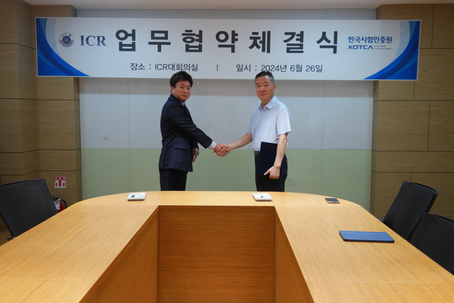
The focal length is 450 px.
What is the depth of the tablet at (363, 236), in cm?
235.9
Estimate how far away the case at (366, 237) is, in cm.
235.9
